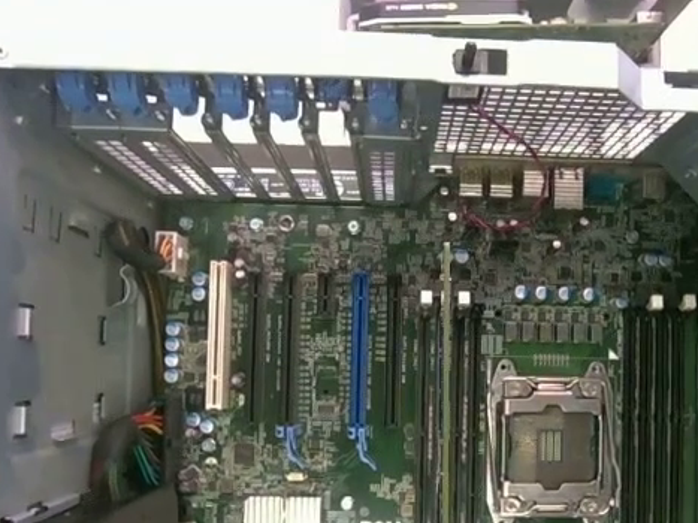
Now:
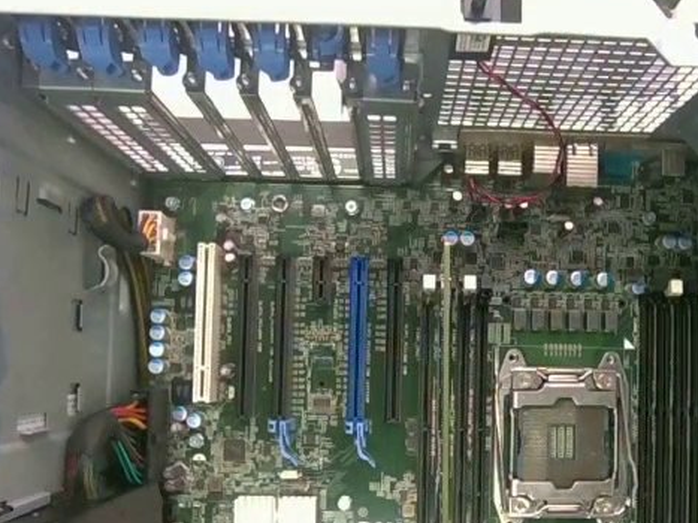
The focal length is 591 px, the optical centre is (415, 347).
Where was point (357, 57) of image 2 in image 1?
[360, 98]
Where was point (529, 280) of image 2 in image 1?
[520, 295]
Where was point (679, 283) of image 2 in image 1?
[659, 298]
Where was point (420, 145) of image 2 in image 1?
[418, 170]
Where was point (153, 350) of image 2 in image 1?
[168, 361]
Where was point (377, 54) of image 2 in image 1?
[377, 97]
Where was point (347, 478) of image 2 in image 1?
[349, 480]
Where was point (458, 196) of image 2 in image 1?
[453, 216]
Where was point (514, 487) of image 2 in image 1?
[506, 489]
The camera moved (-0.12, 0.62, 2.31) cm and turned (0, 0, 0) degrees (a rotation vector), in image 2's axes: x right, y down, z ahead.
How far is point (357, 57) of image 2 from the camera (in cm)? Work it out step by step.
Match in image 1: (360, 98)
Lens distortion: small
Corrected for the turn = (360, 98) rotated by (0, 0, 0) degrees = (360, 98)
Shift in y = 98 - 57 = 41 px
Pixels from centre = 98 - 347 = -249 px
Depth = (focal length × move down - pixels from centre × move ahead) / shift = (591 × 0.62 - (-249) × 2.31) / 41 = (366.42 - (-575.19)) / 41 = 941.61 / 41 = 23.0 cm
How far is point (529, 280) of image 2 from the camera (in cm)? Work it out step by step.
Match in image 1: (520, 295)
Lens distortion: small
Corrected for the turn = (520, 295) rotated by (0, 0, 0) degrees = (520, 295)
Shift in y = 295 - 280 = 15 px
Pixels from centre = 295 - 347 = -52 px
Depth = (focal length × move down - pixels from centre × move ahead) / shift = (591 × 0.62 - (-52) × 2.31) / 15 = (366.42 - (-120.12)) / 15 = 486.54 / 15 = 32.4 cm
